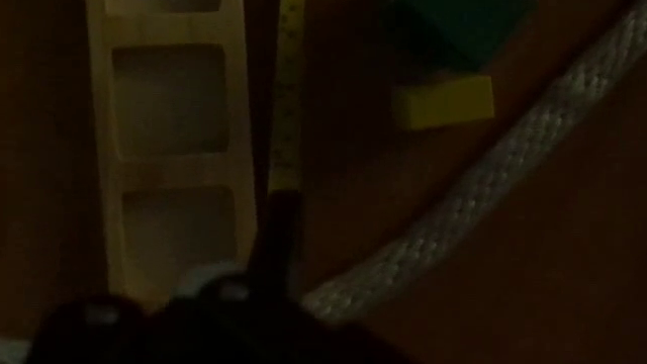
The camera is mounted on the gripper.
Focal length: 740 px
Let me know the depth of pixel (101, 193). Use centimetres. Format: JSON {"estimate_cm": 27.9}
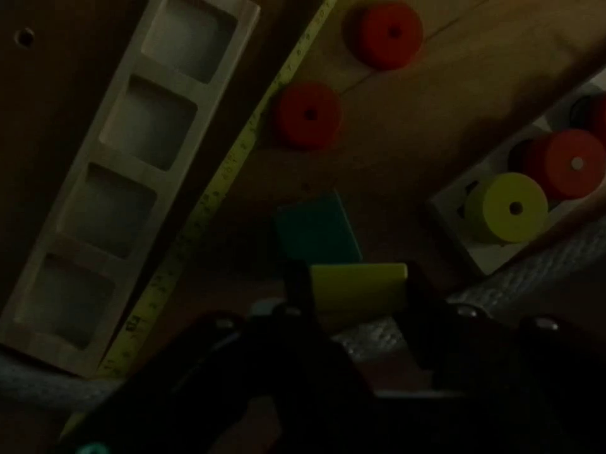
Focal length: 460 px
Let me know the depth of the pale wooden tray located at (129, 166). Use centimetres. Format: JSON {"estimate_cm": 23.5}
